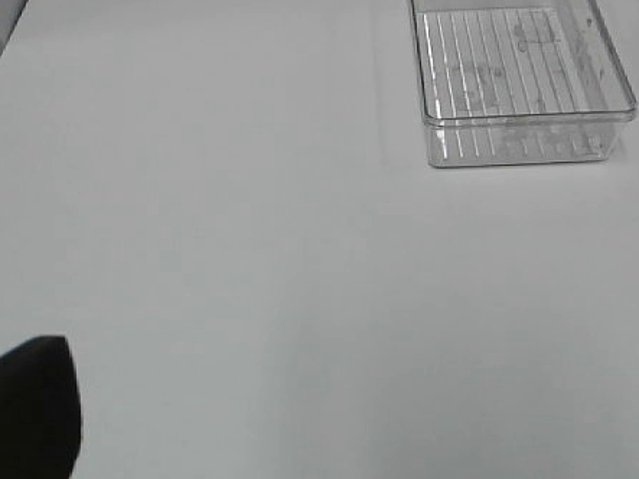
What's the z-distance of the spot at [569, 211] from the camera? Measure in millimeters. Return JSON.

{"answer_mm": 445}

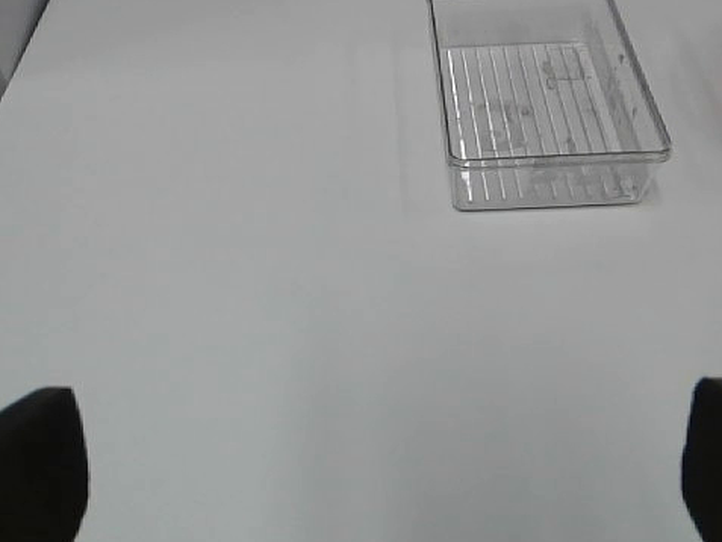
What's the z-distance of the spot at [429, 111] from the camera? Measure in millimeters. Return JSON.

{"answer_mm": 537}

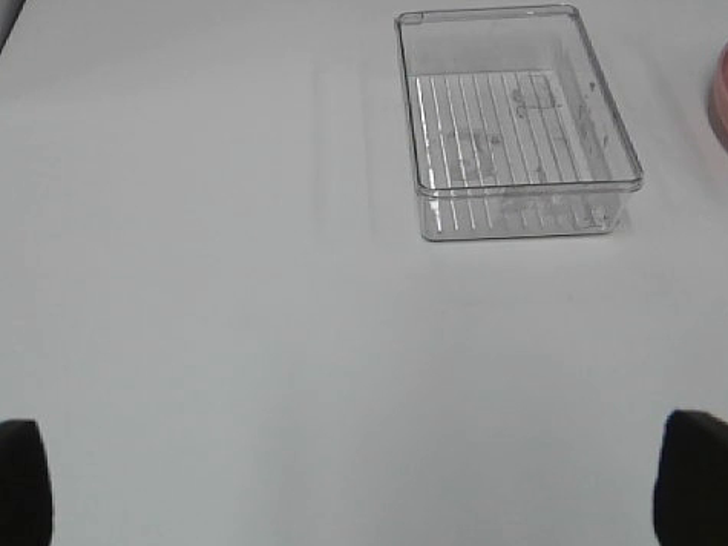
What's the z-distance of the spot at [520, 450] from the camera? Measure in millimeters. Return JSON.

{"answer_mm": 387}

